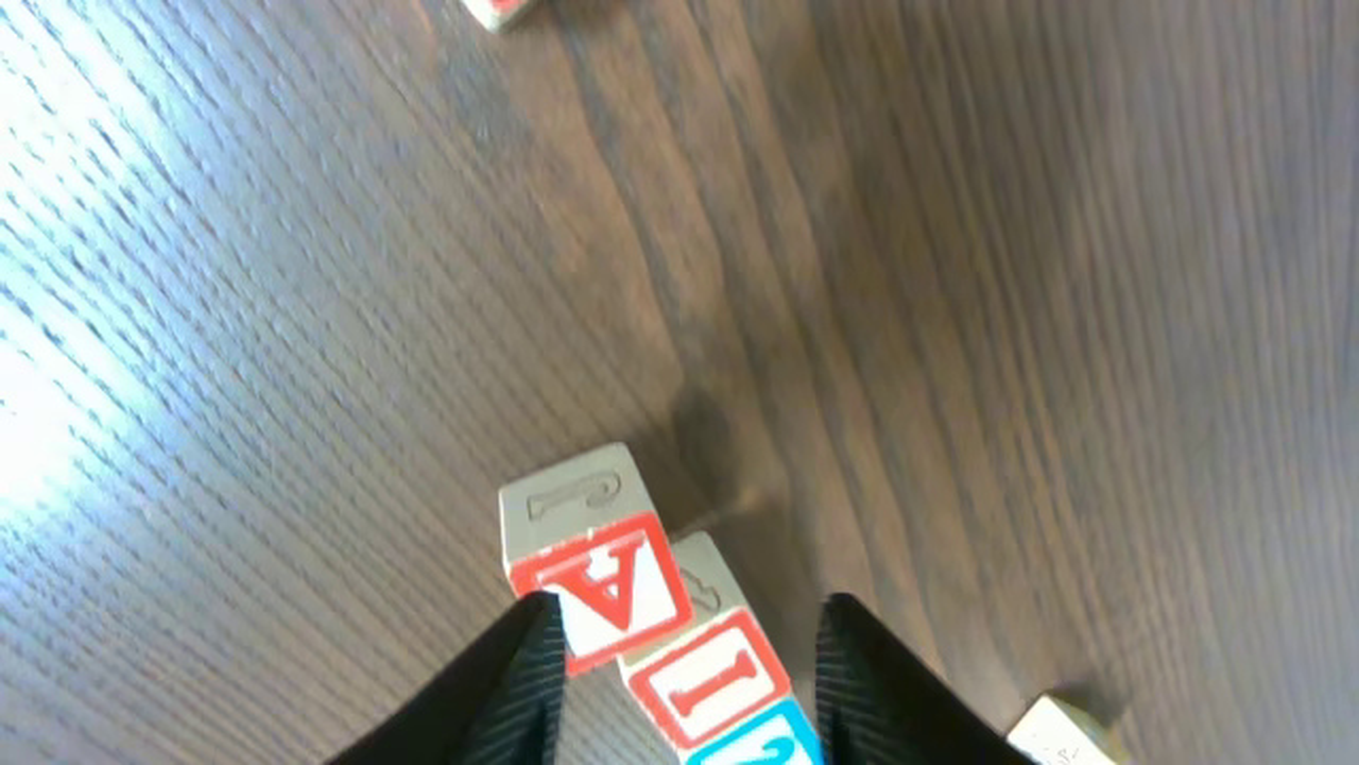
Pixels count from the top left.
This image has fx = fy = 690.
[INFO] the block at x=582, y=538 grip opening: 29 mm
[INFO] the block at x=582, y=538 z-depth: 129 mm
